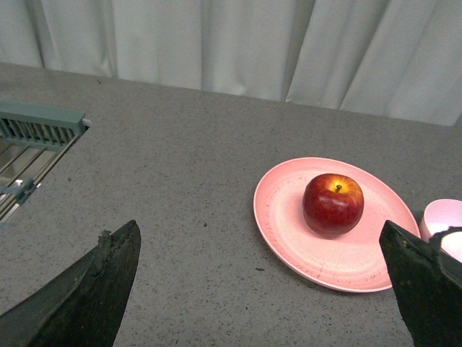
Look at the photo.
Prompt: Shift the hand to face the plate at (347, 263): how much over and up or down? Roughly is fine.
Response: right 0.14 m; down 0.21 m

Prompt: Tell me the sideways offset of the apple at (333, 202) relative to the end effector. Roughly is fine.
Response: right 0.12 m

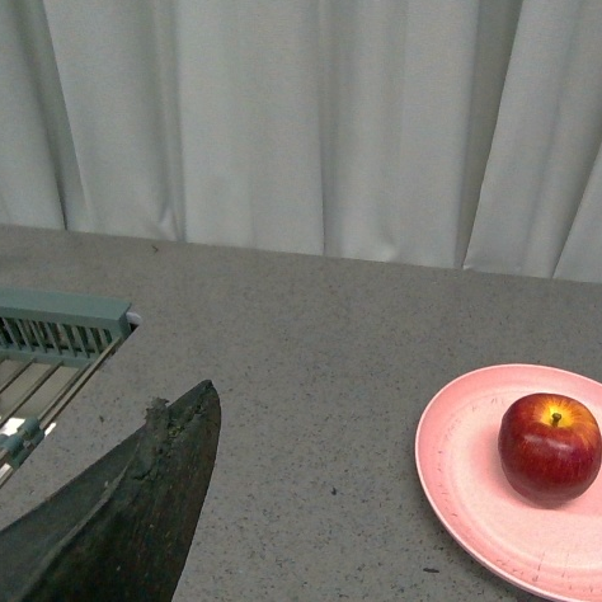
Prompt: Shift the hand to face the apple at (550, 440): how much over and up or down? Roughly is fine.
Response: right 0.12 m; down 0.20 m

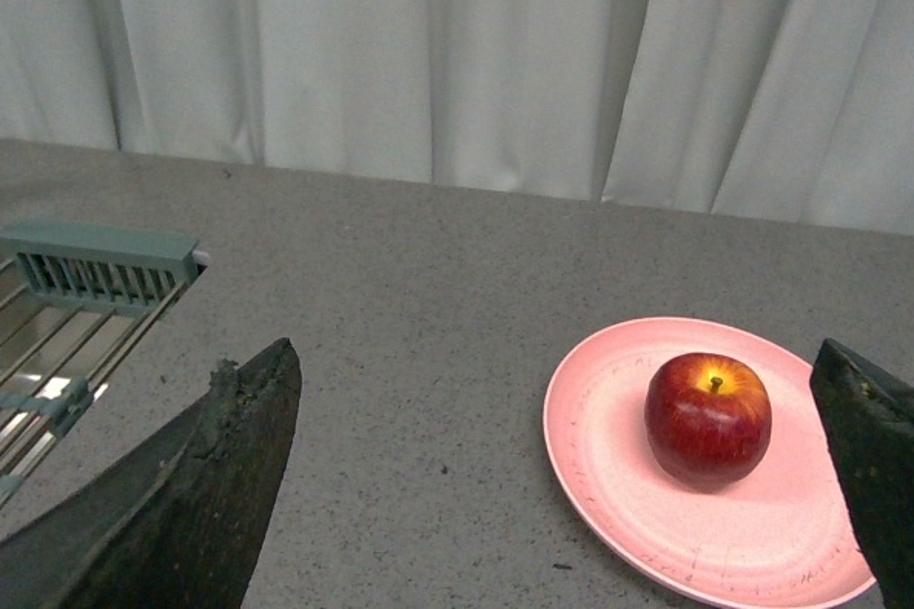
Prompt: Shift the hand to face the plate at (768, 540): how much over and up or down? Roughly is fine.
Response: right 0.16 m; down 0.27 m

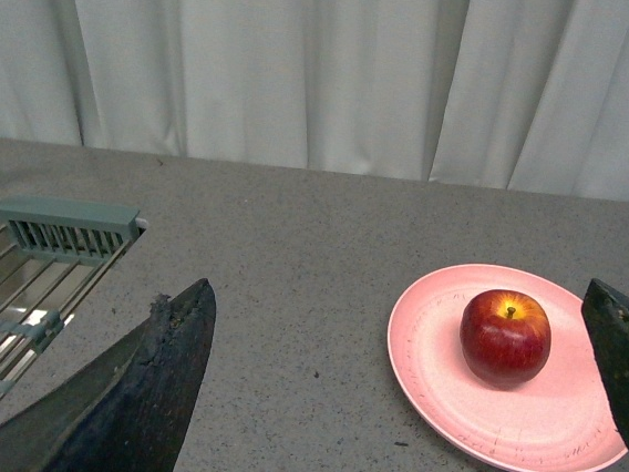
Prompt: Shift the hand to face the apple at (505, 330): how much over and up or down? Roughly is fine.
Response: right 0.12 m; down 0.20 m

